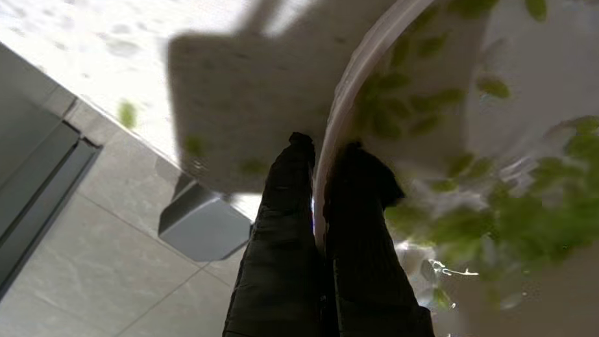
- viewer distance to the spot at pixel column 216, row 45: 4.9 inches
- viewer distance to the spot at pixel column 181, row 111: 5.4 inches
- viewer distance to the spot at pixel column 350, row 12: 4.7 inches
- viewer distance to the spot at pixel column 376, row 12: 4.7 inches
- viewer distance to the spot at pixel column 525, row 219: 6.1 inches
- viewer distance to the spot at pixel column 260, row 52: 5.0 inches
